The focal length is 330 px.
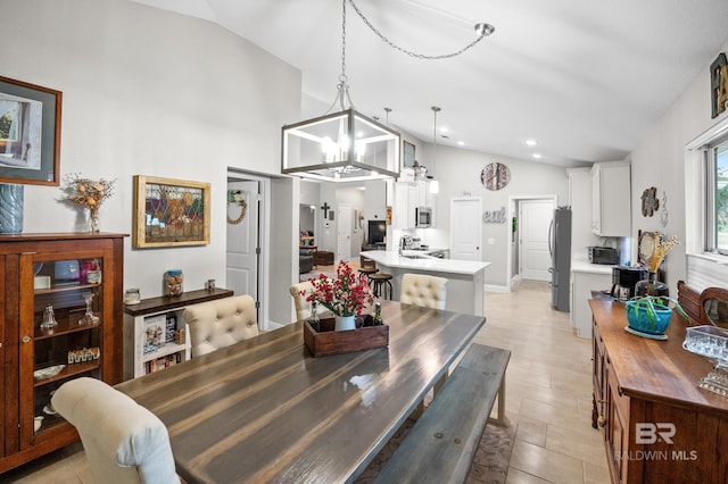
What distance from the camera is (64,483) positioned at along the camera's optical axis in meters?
1.94

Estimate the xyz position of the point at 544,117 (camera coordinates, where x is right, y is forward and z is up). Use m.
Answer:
(2.02, 3.73, 1.40)

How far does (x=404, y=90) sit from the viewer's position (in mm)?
4105

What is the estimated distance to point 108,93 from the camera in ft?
8.68

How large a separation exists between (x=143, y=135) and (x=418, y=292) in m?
2.78

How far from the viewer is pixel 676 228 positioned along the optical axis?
2.49 metres

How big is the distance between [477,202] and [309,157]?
409cm

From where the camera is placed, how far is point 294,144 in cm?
247

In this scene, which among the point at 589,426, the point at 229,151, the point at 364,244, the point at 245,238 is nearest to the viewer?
the point at 589,426

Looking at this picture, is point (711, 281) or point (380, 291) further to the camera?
point (380, 291)

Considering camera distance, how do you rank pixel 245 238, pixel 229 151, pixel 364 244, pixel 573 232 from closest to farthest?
pixel 229 151, pixel 245 238, pixel 573 232, pixel 364 244

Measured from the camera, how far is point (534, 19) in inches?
78.8

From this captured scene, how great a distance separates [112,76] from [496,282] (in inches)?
283

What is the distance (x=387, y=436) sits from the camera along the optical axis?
1.12 metres

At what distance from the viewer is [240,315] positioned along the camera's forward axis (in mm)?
2193

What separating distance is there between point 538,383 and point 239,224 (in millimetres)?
3953

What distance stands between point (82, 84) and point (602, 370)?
4.06 metres

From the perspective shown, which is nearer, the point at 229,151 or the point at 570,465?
the point at 570,465

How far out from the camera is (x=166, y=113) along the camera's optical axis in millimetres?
3021

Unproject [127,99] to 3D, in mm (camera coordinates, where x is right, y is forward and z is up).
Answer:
(-1961, 2760, 1186)

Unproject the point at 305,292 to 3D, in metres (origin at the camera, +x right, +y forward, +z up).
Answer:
(-0.46, 2.62, -0.40)

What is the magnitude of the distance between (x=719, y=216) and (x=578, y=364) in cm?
200

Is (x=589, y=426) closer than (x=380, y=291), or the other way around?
(x=589, y=426)
